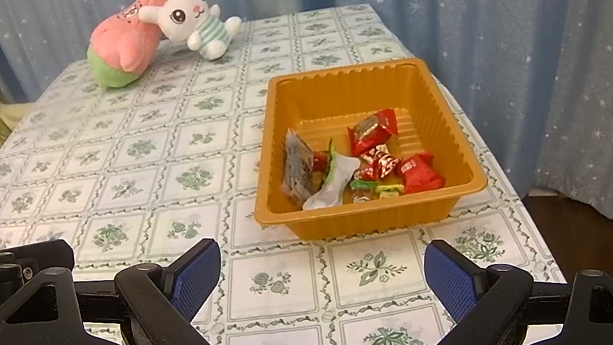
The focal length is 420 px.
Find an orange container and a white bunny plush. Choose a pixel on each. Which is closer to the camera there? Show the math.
Orange container: at (318, 105), depth ≈ 57.9 cm
White bunny plush: at (186, 19), depth ≈ 73.9 cm
Comparison: 57.9 < 73.9
Closer to the camera: orange container
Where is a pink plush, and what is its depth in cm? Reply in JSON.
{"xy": [122, 49], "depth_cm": 69.4}
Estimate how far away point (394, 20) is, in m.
1.02
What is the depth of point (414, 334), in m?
0.32
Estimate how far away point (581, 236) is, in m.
1.21
